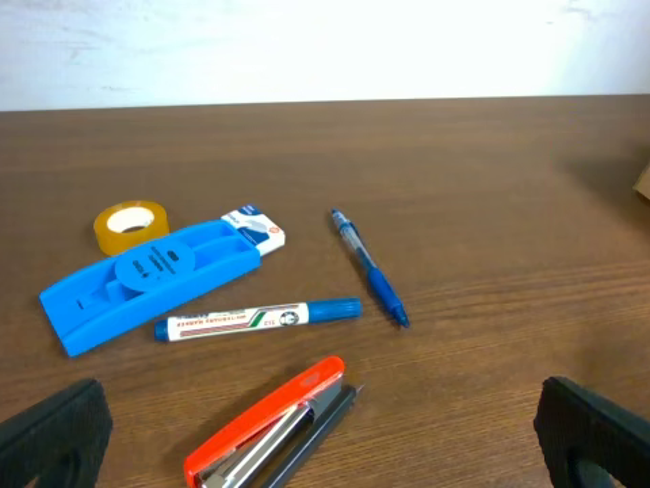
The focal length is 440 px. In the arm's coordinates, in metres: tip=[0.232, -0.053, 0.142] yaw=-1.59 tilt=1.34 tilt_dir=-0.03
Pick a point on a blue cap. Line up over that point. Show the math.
Blue cap: pixel (337, 309)
Spot straight below the gripper: below the image
Offset right in the image ≈ 0.020 m
Offset up in the image ≈ 0.160 m
Image right, in the arm's axes = (cos(yaw), sin(yaw)) = (cos(-1.59), sin(-1.59)) = (-0.019, -1.000)
Image up, in the arm's axes = (-sin(yaw), cos(yaw)) = (1.000, -0.019)
Move = offset right · image right + offset up · image up = 0.020 · (-0.019, -1.000) + 0.160 · (1.000, -0.019) = (0.160, -0.023) m
Target = tip + move = (0.232, -0.053) + (0.160, -0.023) = (0.392, -0.076) m
Distance to move = √(0.160² + (-0.023)²) = 0.162 m
Already lined up (within 0.02 m)? 0.162 ≥ 0.02, so no
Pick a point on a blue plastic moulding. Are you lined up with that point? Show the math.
Blue plastic moulding: pixel (140, 283)
Spot straight below the gripper: below the image
Offset right in the image ≈ -0.114 m
Offset up in the image ≈ 0.157 m
Image right, in the arm's axes = (cos(yaw), sin(yaw)) = (cos(-1.59), sin(-1.59)) = (-0.019, -1.000)
Image up, in the arm's axes = (-sin(yaw), cos(yaw)) = (1.000, -0.019)
Move = offset right · image right + offset up · image up = -0.114 · (-0.019, -1.000) + 0.157 · (1.000, -0.019) = (0.159, 0.111) m
Target = tip + move = (0.232, -0.053) + (0.159, 0.111) = (0.391, 0.058) m
Distance to move = √(0.159² + 0.111²) = 0.194 m
Lined up (within 0.02 m)? 0.194 ≥ 0.02, so no
